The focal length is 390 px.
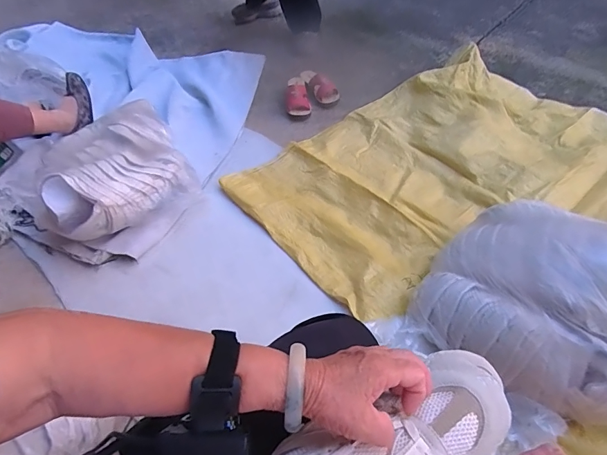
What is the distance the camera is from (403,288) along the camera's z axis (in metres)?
0.899

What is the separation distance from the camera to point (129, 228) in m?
1.089

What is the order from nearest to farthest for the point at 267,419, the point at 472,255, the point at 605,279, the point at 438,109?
1. the point at 267,419
2. the point at 605,279
3. the point at 472,255
4. the point at 438,109

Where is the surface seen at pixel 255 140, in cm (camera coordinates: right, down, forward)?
(-16.4, -30.0, 133.5)

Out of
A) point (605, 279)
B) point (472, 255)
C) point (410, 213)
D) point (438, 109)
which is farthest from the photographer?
point (438, 109)

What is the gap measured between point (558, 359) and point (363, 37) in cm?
137.0

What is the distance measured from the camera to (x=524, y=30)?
170.0 cm

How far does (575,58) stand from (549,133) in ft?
1.923

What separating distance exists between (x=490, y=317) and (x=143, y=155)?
961 millimetres

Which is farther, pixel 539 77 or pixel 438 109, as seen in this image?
pixel 539 77

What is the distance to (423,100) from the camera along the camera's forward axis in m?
1.322

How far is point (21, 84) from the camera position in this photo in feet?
4.801

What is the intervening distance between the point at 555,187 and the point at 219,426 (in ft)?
3.534

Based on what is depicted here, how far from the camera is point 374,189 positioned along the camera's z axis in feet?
3.654

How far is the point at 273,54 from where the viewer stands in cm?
168.3

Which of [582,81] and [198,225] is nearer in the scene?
[198,225]

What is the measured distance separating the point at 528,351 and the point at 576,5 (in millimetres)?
1891

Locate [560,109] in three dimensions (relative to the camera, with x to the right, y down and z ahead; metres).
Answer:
(0.854, -0.392, 1.297)

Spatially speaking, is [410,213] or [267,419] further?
[410,213]

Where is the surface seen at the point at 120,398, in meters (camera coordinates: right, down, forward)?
(-0.131, 0.122, 0.279)

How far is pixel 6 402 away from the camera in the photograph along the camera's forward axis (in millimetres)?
240

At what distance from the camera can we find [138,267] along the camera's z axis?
106.9 cm

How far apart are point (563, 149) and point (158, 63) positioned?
1.530 metres
